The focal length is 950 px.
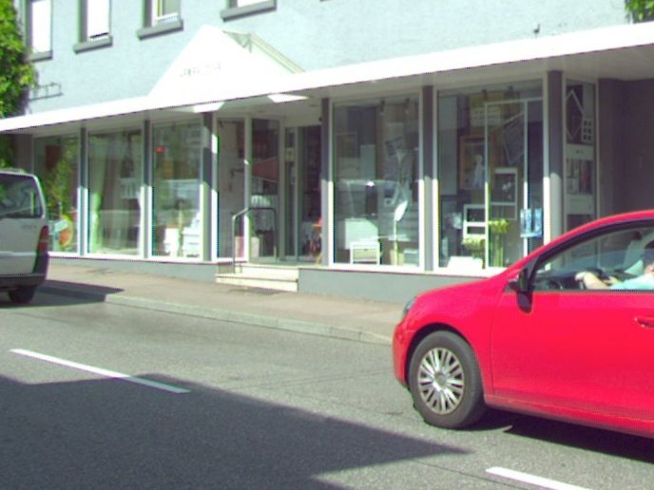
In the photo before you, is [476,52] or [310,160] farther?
[310,160]

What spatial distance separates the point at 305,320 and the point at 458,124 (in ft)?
11.1

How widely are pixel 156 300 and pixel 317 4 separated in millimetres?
4892

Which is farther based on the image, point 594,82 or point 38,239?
point 38,239

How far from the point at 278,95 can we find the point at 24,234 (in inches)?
148

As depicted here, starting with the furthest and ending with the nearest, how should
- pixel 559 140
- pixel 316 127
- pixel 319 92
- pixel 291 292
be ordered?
pixel 316 127 → pixel 291 292 → pixel 319 92 → pixel 559 140

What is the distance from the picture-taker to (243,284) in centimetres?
1535

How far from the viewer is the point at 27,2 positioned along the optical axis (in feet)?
68.2

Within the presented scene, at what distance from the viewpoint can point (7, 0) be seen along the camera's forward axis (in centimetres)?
2113

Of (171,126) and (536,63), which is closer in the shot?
(536,63)

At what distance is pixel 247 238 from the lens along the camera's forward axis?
641 inches

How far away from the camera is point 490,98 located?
41.5ft

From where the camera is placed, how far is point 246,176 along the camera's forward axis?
1628cm

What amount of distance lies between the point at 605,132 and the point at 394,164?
337 cm

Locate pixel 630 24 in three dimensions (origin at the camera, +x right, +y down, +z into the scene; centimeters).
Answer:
(329, -233, 981)

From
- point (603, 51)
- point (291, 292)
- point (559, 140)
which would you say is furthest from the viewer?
point (291, 292)

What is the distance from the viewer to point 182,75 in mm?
14932

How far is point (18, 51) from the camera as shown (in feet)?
65.7

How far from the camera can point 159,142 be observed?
18945 mm

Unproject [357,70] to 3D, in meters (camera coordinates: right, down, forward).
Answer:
(0.45, -2.35, 13.21)

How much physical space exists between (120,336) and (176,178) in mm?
7165

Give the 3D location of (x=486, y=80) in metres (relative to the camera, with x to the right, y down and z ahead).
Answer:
(1.97, -1.98, 11.55)

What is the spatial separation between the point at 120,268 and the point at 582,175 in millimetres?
9625
